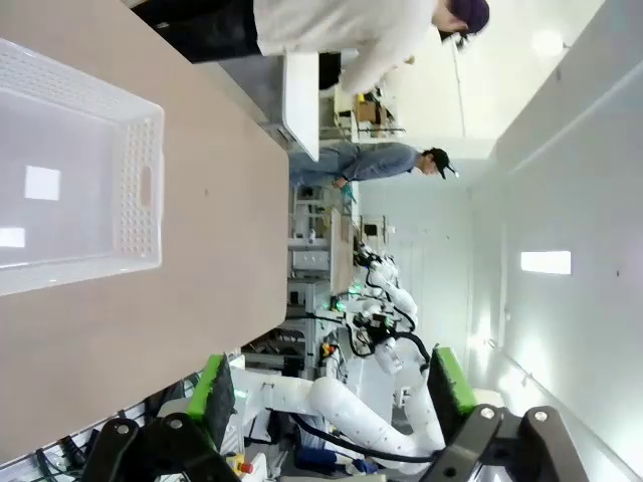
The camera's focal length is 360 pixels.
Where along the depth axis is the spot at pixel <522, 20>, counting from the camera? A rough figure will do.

About 263cm.

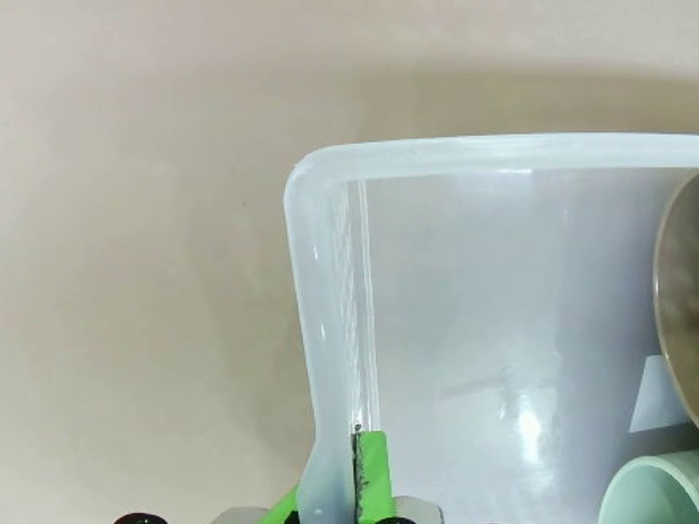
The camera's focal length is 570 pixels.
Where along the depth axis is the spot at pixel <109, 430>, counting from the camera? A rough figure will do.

About 24cm.

